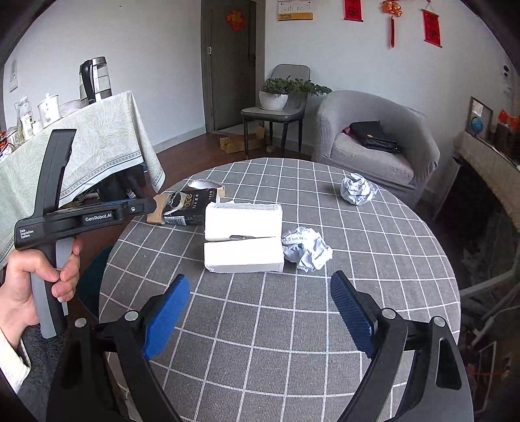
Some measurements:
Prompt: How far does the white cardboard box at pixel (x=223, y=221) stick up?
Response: Its top is 5.7 cm up.

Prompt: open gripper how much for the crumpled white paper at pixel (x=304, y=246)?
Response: Looks like 4.6 cm.

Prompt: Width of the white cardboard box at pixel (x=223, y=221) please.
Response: About 3.3 cm, judging by the image.

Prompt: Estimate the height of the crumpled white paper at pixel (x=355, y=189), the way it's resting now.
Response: It's 3.8 cm tall.

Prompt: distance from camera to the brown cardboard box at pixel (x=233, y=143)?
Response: I'd say 171.7 cm.

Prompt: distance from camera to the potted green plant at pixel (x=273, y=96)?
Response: 124.1 cm.

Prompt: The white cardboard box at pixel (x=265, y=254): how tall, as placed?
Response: It's 3.8 cm tall.

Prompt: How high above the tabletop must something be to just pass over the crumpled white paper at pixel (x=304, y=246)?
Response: It reaches 4.2 cm.

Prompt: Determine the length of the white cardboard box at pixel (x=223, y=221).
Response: around 7.5 cm

